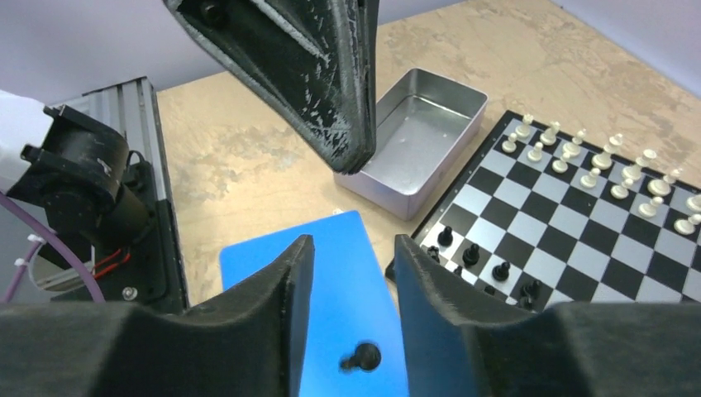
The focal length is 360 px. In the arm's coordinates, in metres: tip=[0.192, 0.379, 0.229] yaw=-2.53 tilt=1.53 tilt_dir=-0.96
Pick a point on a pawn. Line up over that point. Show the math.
Pawn: pixel (509, 144)
Going straight down, the gripper lands at: (353, 240)
Gap right in the picture ≈ 0.174 m
Gap up in the picture ≈ 0.237 m
Picture right, in the arm's axes = (cos(yaw), sin(yaw)) = (cos(-2.53), sin(-2.53)) = (-0.819, -0.574)
Picture up, in the arm's axes = (-sin(yaw), cos(yaw)) = (0.574, -0.819)
Move = gap right × picture right + gap up × picture up = 0.174 × (-0.819, -0.574) + 0.237 × (0.574, -0.819) = (-0.006, -0.294) m
New position = tip + move = (0.192, 0.379) + (-0.006, -0.294) = (0.186, 0.085) m
Distance to move = √((-0.006)² + (-0.294)²) = 0.294 m
Lined up to begin with (within 0.02 m)? 0.294 ≥ 0.02, so no
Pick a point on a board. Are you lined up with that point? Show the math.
Board: pixel (575, 240)
Going straight down, the gripper lands at: (353, 240)
Gap right in the picture ≈ 0.211 m
Gap up in the picture ≈ 0.108 m
Picture right, in the arm's axes = (cos(yaw), sin(yaw)) = (cos(-2.53), sin(-2.53)) = (-0.819, -0.574)
Picture up, in the arm's axes = (-sin(yaw), cos(yaw)) = (0.574, -0.819)
Move = gap right × picture right + gap up × picture up = 0.211 × (-0.819, -0.574) + 0.108 × (0.574, -0.819) = (-0.111, -0.210) m
New position = tip + move = (0.192, 0.379) + (-0.111, -0.210) = (0.081, 0.169) m
Distance to move = √((-0.111)² + (-0.210)²) = 0.238 m
Lined up (within 0.02 m)? 0.238 ≥ 0.02, so no
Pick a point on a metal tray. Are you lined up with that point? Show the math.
Metal tray: pixel (429, 107)
Going straight down, the gripper lands at: (353, 240)
Gap right in the picture ≈ 0.090 m
Gap up in the picture ≈ 0.328 m
Picture right, in the arm's axes = (cos(yaw), sin(yaw)) = (cos(-2.53), sin(-2.53)) = (-0.819, -0.574)
Picture up, in the arm's axes = (-sin(yaw), cos(yaw)) = (0.574, -0.819)
Move = gap right × picture right + gap up × picture up = 0.090 × (-0.819, -0.574) + 0.328 × (0.574, -0.819) = (0.115, -0.320) m
New position = tip + move = (0.192, 0.379) + (0.115, -0.320) = (0.307, 0.059) m
Distance to move = √(0.115² + (-0.320)²) = 0.340 m
Lined up (within 0.02 m)? 0.340 ≥ 0.02, so no
